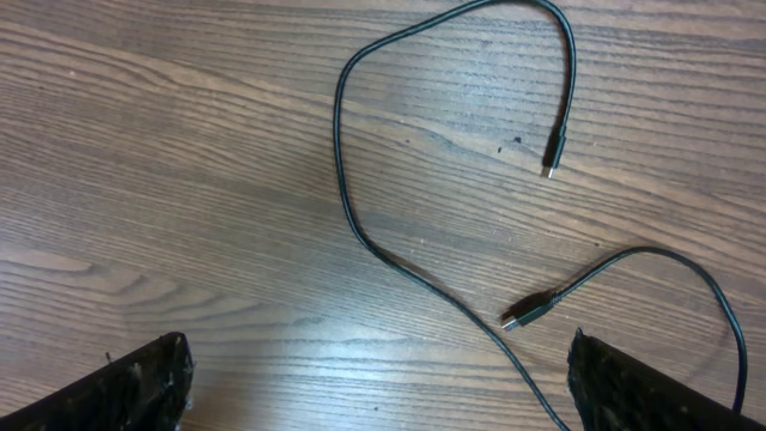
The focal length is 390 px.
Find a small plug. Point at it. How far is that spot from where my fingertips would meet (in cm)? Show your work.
Where the fingertips would meet: at (380, 354), depth ≈ 9.5 cm
Small plug: at (530, 309), depth ≈ 29.3 cm
Forward = object depth − fingertip depth = 29.3 − 9.5 = 19.8 cm
Right of the fingertips ≈ 11.1 cm
Down from the fingertips ≈ 3.6 cm
Straight-line distance = √(forward² + right² + down²) = √(19.8² + 11.1² + 3.6²) = 23.0 cm
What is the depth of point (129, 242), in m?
0.30
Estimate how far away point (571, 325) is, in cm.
30.2
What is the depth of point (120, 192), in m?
0.29
